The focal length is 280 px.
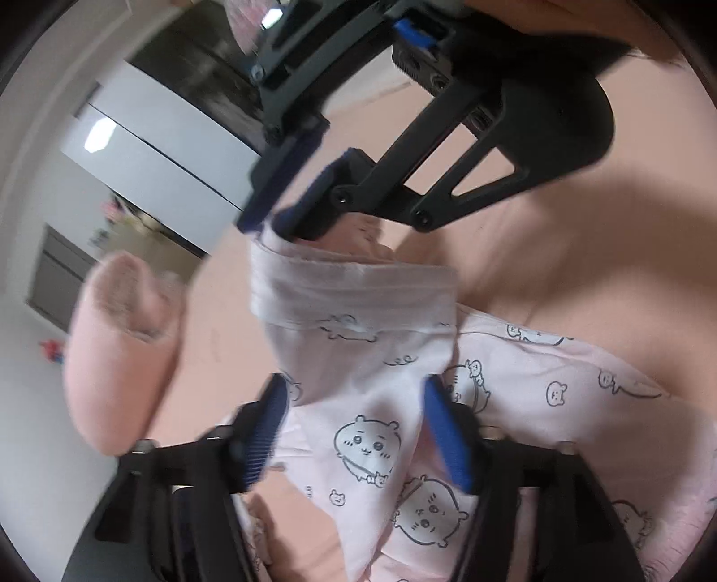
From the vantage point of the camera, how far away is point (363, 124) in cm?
62.3

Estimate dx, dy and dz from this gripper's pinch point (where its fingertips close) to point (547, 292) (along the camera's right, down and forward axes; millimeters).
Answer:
(130, -45, 25)

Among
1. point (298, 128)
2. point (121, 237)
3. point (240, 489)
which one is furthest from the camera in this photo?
point (121, 237)

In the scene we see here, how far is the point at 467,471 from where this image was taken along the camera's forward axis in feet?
0.23

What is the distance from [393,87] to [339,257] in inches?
30.88

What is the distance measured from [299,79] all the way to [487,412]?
0.18 meters

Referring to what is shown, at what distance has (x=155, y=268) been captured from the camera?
62.83 inches

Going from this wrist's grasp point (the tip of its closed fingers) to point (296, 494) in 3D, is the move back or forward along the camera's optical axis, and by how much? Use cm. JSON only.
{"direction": "forward", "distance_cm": 8.1}

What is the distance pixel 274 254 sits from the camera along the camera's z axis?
0.11 m

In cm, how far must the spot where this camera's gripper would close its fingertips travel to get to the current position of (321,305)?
3.9

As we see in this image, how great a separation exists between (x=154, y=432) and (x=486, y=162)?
1.01 metres

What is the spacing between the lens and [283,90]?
0.08 meters

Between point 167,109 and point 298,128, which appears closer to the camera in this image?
point 298,128

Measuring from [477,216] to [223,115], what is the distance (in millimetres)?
1958

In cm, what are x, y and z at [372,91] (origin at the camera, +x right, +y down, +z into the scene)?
(5.3, -67.7, 67.7)

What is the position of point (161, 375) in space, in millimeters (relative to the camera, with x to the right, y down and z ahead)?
(-560, 196, 647)

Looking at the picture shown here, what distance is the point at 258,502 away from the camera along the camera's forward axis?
0.768 ft

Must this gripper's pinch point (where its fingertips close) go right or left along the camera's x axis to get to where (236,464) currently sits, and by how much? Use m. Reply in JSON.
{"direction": "left", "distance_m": 0.035}

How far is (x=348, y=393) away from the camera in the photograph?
167 mm

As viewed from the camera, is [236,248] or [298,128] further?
[236,248]

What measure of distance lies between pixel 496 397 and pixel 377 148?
48.3 cm

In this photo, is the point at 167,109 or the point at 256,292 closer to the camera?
the point at 256,292

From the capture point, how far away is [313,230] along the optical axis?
0.11 m

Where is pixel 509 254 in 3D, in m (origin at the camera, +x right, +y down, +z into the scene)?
(0.119, -0.041, 0.189)

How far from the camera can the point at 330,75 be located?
73 mm

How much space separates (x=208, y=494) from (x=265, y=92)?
0.13 metres

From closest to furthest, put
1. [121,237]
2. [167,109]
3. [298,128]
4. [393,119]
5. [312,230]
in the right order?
1. [298,128]
2. [312,230]
3. [393,119]
4. [167,109]
5. [121,237]
